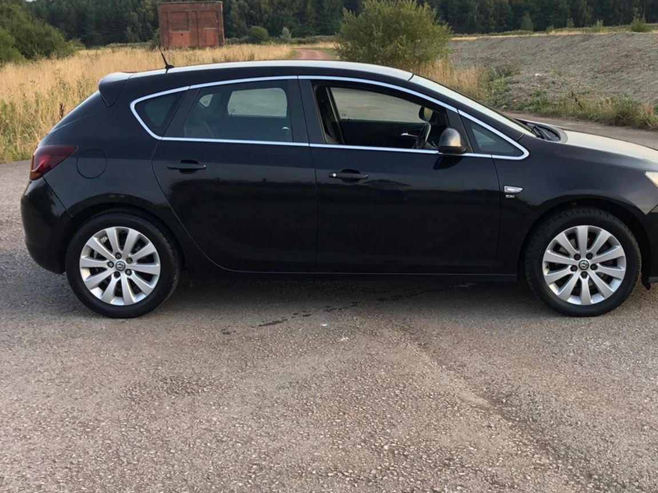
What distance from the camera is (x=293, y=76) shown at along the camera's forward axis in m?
5.15

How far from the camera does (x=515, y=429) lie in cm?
361

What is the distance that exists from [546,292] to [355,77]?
1.92 m

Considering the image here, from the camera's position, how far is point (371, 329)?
16.2 ft

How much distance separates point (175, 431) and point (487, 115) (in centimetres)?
285

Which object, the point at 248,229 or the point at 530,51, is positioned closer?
the point at 248,229

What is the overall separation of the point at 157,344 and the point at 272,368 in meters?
0.84

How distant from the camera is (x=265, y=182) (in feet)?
16.3

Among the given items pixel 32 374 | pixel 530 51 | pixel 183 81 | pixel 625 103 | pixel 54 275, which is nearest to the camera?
pixel 32 374

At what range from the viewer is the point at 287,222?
501cm

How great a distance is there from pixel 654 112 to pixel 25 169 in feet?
40.8

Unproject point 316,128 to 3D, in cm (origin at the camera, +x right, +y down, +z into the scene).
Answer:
(-8, -79, 505)

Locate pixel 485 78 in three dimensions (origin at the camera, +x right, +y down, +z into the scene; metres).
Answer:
(5.08, -5.46, 24.21)

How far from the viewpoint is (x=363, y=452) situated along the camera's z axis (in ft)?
11.3

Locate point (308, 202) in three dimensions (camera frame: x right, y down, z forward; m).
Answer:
(-0.13, -0.29, 4.96)

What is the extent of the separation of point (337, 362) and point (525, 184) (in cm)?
166

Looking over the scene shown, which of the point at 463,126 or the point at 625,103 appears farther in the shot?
the point at 625,103

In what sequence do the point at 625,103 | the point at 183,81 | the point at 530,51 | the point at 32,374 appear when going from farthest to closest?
the point at 530,51, the point at 625,103, the point at 183,81, the point at 32,374

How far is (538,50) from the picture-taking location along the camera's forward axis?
44539 mm

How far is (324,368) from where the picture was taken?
4.35 m

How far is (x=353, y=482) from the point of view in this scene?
3233 mm

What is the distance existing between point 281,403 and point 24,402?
52.2 inches

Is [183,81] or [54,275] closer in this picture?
[183,81]
